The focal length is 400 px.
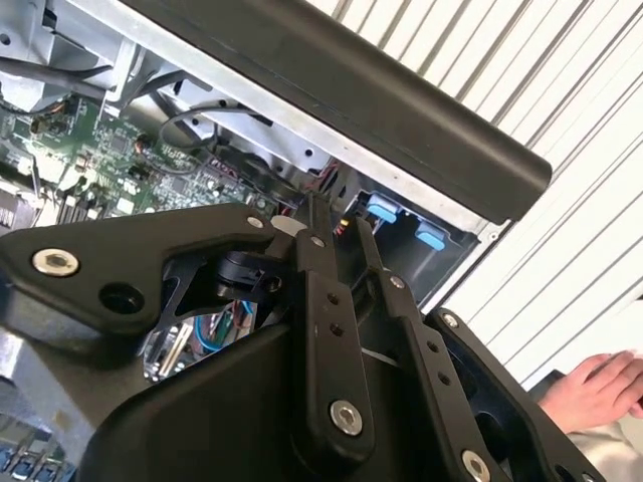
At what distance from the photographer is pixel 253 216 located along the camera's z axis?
0.386 feet

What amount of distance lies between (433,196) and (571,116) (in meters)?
0.220

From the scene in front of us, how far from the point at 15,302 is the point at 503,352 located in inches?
19.00

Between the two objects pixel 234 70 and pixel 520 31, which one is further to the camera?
pixel 520 31

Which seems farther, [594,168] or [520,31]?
[594,168]

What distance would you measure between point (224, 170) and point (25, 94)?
143mm

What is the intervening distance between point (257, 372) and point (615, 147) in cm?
38.8

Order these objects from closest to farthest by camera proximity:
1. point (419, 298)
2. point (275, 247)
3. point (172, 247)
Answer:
point (172, 247) < point (275, 247) < point (419, 298)

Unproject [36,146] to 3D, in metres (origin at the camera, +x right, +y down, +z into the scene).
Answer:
(-0.246, -0.081, 0.342)

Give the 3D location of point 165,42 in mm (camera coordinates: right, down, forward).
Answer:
(-65, -83, 166)

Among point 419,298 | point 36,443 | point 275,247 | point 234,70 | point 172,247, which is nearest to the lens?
point 172,247

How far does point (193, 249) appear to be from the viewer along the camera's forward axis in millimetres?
93

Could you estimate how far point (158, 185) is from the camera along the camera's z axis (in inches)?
13.94

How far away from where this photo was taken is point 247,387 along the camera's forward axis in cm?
7.1

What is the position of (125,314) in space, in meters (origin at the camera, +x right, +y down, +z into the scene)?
(-0.033, 0.013, 0.066)

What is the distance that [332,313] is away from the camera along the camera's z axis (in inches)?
3.53

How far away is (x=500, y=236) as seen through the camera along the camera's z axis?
204 millimetres

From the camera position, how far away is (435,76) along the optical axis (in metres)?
0.316

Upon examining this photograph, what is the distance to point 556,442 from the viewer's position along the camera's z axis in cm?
8.5

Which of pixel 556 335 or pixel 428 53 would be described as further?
pixel 556 335

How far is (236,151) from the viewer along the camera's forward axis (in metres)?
0.337

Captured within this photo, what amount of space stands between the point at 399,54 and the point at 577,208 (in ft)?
0.718

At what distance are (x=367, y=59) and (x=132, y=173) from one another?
25.3 centimetres
